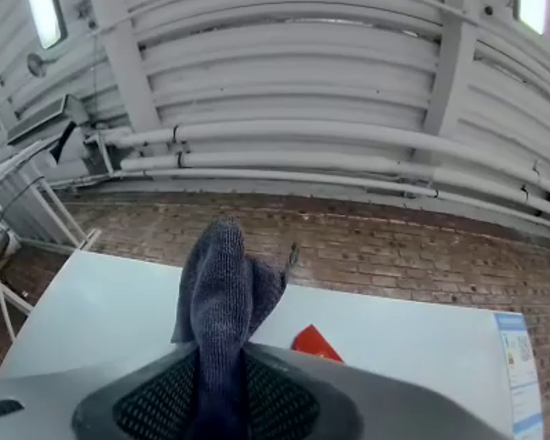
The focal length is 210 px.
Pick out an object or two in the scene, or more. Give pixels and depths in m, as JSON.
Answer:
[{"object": "blue cloth", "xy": [221, 277], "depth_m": 0.097}]

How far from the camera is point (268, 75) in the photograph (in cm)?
118.6

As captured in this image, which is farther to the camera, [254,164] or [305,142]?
[305,142]

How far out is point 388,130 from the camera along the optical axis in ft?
3.280

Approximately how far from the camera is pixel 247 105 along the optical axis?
1320 mm

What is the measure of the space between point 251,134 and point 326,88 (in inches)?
23.70

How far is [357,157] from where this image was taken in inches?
43.81

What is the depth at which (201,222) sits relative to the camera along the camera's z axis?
1119 mm

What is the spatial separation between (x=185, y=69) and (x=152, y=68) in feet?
0.801

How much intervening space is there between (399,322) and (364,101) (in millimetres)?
1454

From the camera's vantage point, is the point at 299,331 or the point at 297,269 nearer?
the point at 299,331

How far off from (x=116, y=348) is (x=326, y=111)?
1.513 meters

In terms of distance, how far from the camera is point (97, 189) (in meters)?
1.407

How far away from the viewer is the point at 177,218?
1142 mm

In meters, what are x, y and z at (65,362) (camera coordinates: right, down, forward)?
(-0.155, 0.109, 0.086)

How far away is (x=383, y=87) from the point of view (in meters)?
1.177

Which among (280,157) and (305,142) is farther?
(305,142)

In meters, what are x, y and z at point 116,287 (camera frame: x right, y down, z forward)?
(-0.136, 0.058, 0.142)
